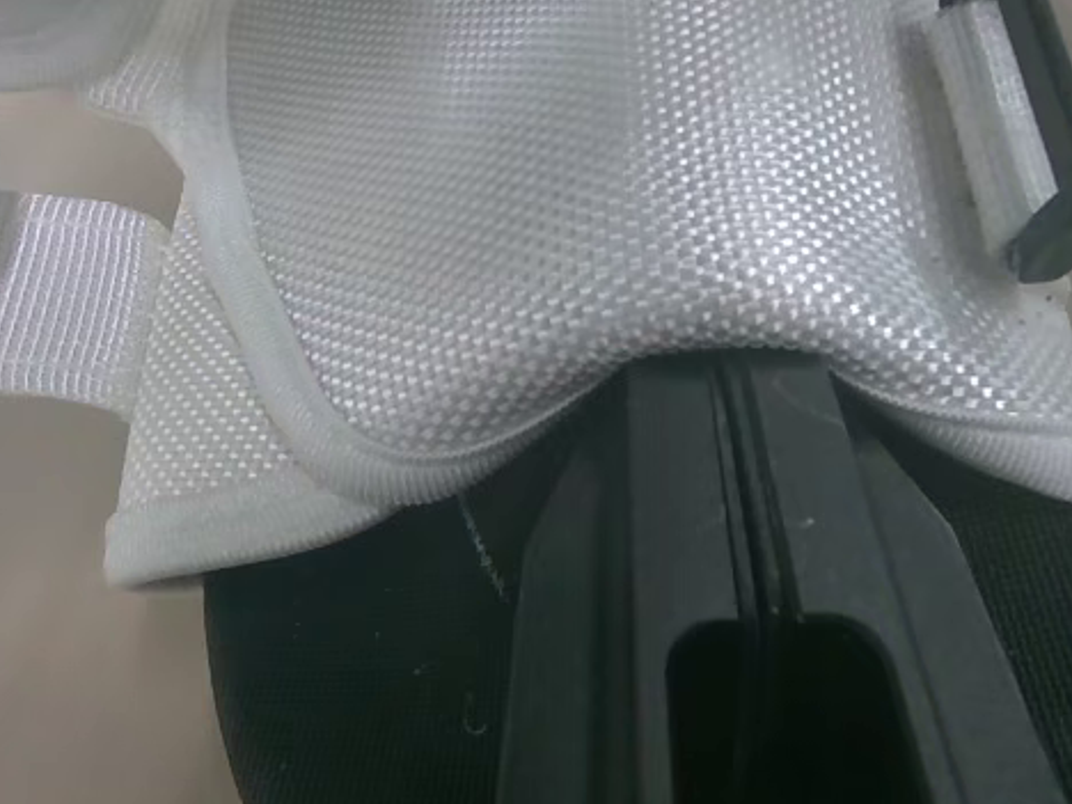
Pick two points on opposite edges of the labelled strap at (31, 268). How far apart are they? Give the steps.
True span ≈ 2.9 cm
Edge pixels: (11, 393), (44, 195)
Span in pixels = √((44 − 11)² + (393 − 195)²) = 201 px
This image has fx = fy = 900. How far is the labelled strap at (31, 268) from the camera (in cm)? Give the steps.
Depth = focal length × true span ÷ span in pixels = 900 × 2.9 ÷ 201 = 13.0 cm
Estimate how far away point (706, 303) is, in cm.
7.5
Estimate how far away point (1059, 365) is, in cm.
8.9
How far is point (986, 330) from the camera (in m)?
0.085
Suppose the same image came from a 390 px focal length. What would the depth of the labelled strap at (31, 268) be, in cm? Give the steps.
Depth = focal length × true span ÷ span in pixels = 390 × 2.9 ÷ 201 = 5.6 cm
